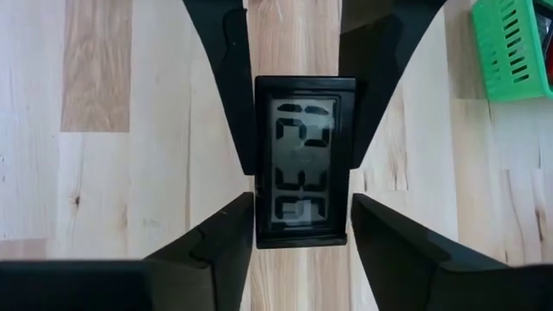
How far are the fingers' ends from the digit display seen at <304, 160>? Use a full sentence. The gap between the jaw tips and the digit display seen at <304, 160> is about 2.1 centimeters.
